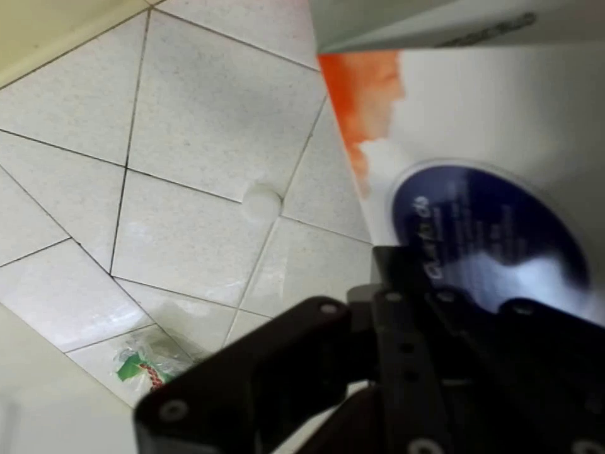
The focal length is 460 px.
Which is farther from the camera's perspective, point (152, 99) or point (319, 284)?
point (319, 284)

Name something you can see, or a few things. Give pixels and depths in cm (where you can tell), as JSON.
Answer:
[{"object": "clear plastic packet", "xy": [142, 372]}, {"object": "white package", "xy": [454, 107]}, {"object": "white disc", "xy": [263, 203], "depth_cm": 33.1}]

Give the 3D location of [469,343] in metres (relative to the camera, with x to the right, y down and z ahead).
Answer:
(0.036, 0.025, 0.099)

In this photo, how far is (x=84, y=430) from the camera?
0.71 meters

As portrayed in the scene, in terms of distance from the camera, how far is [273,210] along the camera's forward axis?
335 millimetres

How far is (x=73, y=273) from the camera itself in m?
0.38

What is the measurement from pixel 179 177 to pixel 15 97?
108 mm

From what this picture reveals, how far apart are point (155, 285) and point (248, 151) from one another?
15.5 cm

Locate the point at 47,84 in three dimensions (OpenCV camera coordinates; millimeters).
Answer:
(-154, -86, 282)

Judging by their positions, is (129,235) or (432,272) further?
(129,235)

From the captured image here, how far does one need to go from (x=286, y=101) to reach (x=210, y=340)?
245 mm

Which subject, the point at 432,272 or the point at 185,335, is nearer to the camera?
the point at 432,272

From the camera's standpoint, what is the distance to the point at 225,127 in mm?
298

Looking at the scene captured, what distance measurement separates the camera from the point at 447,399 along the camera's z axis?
0.09 m

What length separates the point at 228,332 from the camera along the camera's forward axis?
0.42 meters

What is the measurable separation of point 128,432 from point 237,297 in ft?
1.05

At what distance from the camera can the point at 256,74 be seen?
276 millimetres

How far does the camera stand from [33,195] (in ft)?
1.09
